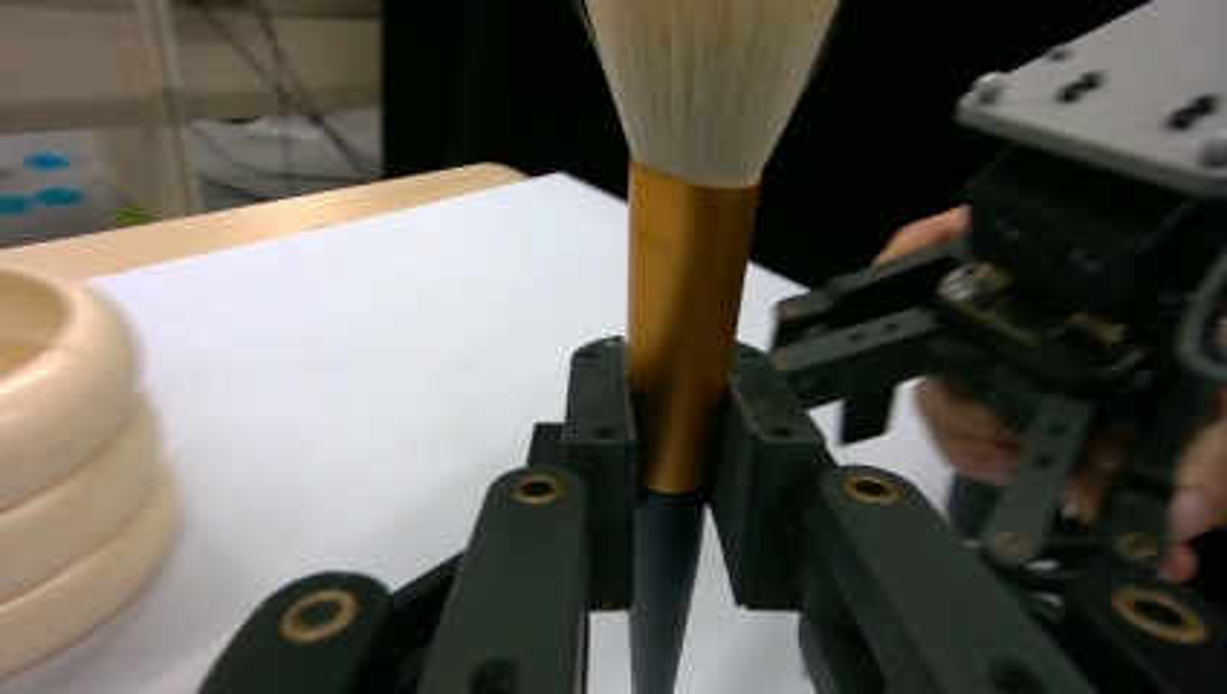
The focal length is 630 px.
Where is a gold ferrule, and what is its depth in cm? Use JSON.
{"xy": [693, 221], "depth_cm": 7.7}
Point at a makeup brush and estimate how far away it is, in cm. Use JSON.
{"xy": [730, 93], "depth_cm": 6.8}
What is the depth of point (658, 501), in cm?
9.9
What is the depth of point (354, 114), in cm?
151.9
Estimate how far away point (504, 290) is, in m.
0.541
